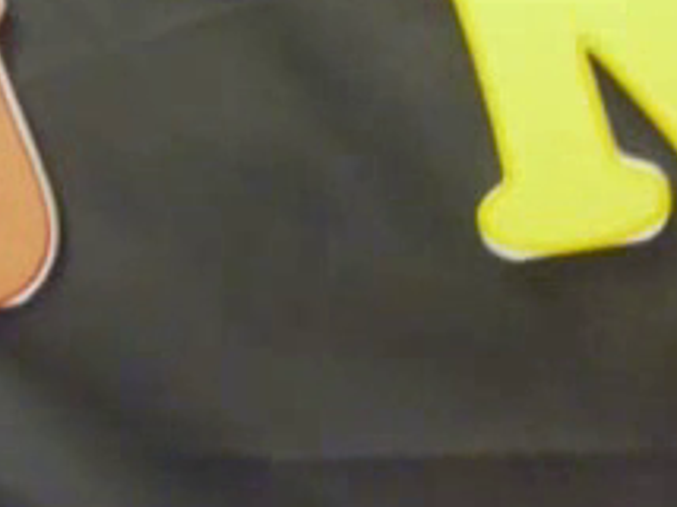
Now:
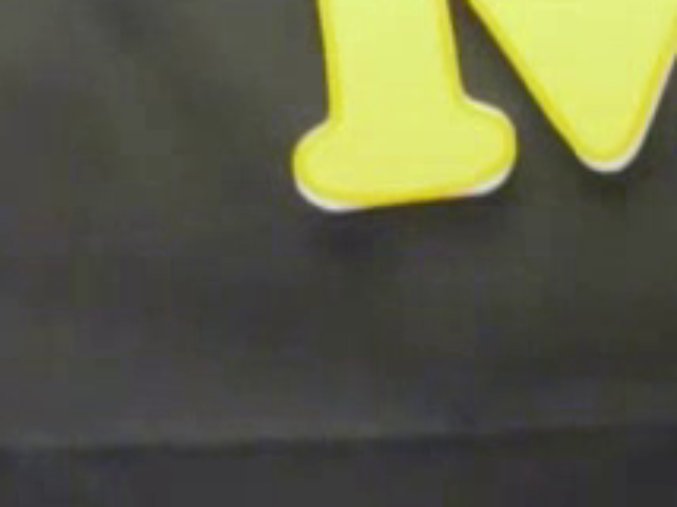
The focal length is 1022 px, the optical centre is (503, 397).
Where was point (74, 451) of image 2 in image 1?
[326, 463]
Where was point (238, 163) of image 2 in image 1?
[436, 217]
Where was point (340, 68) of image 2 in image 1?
[506, 134]
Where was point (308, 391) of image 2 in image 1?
[523, 413]
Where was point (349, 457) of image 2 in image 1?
[564, 471]
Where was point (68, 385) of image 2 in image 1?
[316, 407]
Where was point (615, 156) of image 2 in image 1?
out of view
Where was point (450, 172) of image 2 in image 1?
[615, 223]
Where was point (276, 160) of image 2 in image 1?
[465, 216]
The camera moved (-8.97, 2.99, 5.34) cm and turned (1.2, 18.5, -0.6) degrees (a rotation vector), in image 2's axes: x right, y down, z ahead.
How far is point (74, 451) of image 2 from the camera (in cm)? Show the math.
Match in image 1: (326, 463)
Lens distortion: too large to triangulate
Depth ~ 63.8 cm
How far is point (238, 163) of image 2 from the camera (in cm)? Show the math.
Match in image 1: (436, 217)
Lens distortion: too large to triangulate
Depth ~ 52.8 cm
